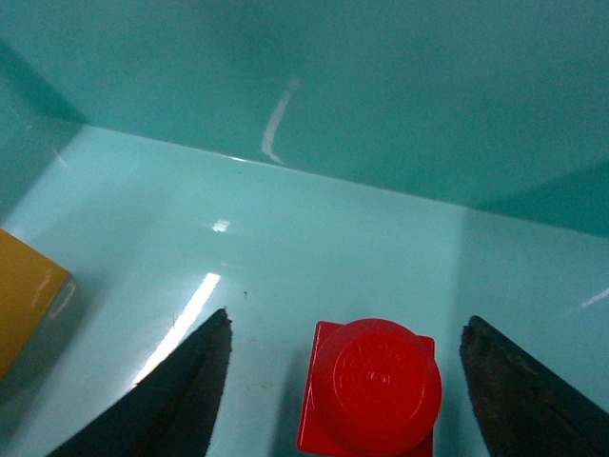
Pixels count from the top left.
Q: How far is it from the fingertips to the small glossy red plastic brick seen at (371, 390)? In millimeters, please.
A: 25 millimetres.
